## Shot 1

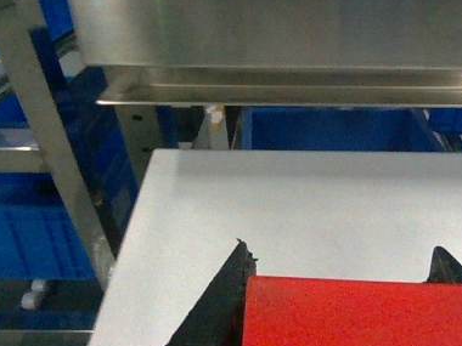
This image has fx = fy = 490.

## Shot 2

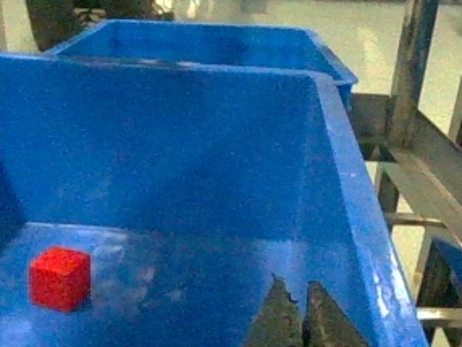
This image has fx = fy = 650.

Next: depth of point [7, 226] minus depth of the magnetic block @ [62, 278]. roughly 13.6 centimetres
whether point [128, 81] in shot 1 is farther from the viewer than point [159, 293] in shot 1 yes
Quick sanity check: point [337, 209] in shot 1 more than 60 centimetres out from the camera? no
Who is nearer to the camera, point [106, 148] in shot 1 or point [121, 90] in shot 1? point [121, 90] in shot 1
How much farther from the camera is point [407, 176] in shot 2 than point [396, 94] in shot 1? 59.0 centimetres
